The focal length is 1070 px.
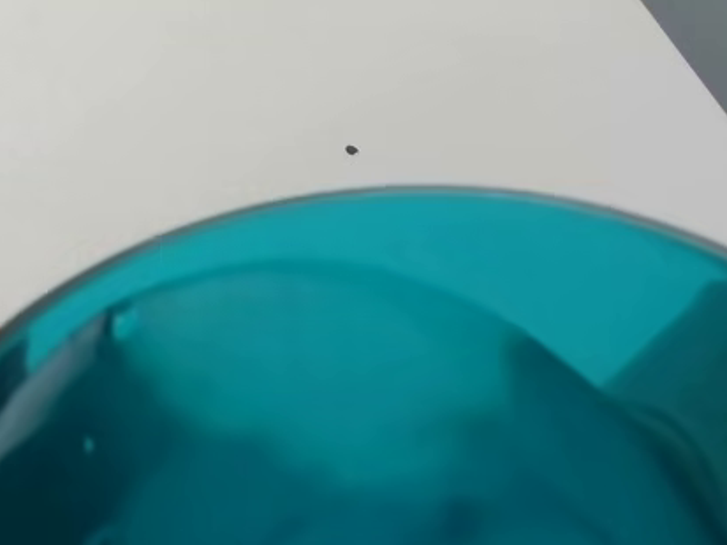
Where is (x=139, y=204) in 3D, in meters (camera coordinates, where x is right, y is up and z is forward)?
(-0.057, 0.017, 0.275)

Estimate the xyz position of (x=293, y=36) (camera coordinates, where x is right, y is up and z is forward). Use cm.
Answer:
(-2.1, 7.0, 32.3)

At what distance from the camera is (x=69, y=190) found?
27.0 cm

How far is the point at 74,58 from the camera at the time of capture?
291 mm

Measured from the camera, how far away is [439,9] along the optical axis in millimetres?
352

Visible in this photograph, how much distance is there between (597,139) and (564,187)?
28 mm

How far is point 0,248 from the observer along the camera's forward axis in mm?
256

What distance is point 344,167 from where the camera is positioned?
12.01 inches

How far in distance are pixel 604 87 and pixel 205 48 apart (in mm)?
136

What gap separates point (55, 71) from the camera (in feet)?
0.940

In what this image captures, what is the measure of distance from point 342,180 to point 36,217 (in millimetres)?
84

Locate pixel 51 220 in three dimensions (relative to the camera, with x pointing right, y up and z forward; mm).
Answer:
(-76, 12, 264)

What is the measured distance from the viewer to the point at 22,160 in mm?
270

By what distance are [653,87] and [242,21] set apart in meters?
0.145

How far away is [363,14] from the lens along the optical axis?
33.9cm

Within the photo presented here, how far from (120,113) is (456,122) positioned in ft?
0.335

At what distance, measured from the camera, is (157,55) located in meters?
0.301
